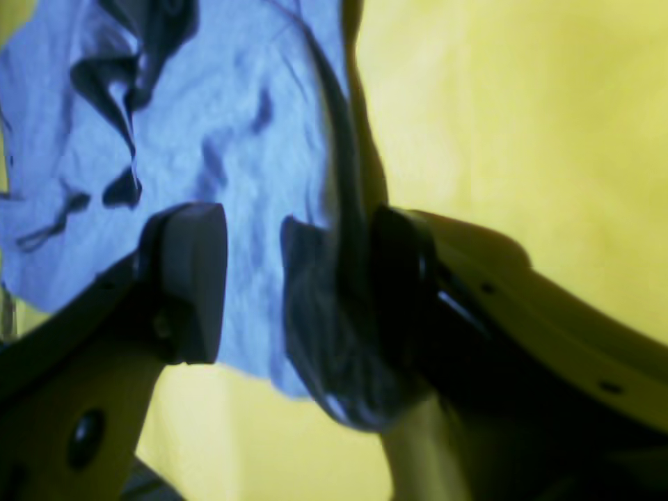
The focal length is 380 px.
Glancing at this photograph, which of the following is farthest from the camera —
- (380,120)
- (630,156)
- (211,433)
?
(211,433)

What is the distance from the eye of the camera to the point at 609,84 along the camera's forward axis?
8.8 cm

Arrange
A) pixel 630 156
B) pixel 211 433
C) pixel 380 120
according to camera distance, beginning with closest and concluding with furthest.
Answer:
1. pixel 630 156
2. pixel 380 120
3. pixel 211 433

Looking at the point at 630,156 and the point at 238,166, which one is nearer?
the point at 630,156

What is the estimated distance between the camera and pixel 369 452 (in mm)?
120

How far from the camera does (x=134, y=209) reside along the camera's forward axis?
0.187 meters

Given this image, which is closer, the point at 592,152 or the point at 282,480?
the point at 592,152

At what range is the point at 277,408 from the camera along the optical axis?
146mm

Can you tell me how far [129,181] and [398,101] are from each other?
0.473 feet

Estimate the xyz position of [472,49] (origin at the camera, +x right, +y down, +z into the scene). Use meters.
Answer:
(0.036, -0.054, 0.106)

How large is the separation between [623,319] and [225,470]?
0.536 feet

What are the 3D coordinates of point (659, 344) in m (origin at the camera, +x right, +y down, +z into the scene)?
(0.064, 0.019, 0.082)

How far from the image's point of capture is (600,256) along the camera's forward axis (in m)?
0.089

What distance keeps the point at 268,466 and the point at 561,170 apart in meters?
0.145

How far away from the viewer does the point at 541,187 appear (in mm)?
95

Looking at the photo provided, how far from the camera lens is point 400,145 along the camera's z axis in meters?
0.117

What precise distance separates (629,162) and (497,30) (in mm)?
46

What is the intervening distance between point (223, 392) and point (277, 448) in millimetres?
38

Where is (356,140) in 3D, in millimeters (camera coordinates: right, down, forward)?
(6, -33, 115)

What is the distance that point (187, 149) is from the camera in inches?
6.25

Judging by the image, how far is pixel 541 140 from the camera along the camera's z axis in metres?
0.096

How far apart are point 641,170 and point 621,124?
0.035 feet
